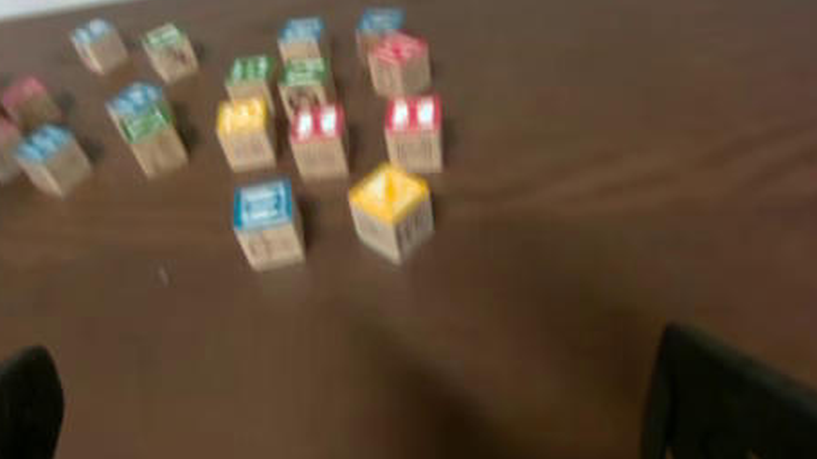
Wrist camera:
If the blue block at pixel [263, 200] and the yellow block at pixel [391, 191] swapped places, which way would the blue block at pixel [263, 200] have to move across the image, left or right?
right
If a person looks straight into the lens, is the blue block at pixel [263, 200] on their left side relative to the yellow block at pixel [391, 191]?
no
